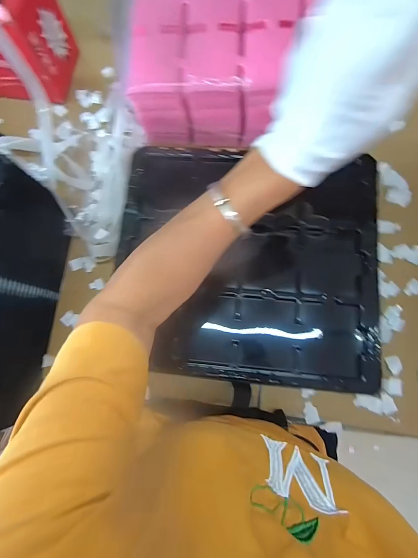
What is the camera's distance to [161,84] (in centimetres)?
39.7

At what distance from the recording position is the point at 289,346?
0.406m

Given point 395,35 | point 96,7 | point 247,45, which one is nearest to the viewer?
point 395,35

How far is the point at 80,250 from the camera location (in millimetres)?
494

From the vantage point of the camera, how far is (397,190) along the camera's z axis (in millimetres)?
457

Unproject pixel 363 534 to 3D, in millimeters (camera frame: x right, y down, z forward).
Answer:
(112, 185, 219)

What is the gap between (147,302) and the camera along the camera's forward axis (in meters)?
0.270

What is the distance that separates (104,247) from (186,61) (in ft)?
0.941

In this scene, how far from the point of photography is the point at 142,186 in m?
0.473

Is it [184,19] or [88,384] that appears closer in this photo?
[88,384]

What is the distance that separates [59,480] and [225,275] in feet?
0.969

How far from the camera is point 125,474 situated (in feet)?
0.595

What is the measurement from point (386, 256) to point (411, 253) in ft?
0.112

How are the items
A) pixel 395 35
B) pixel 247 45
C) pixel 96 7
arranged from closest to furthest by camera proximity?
1. pixel 395 35
2. pixel 247 45
3. pixel 96 7

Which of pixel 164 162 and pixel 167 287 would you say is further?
pixel 164 162

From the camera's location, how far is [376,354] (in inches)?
14.96

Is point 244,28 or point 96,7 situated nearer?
point 244,28

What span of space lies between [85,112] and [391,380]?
653mm

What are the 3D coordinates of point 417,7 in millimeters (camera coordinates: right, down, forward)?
(114, -149, 166)

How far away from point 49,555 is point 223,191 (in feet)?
0.817

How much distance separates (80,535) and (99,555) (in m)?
0.013

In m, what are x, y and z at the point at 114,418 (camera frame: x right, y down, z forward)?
(-0.063, 0.093, 0.203)

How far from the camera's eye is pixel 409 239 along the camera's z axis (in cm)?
45.8
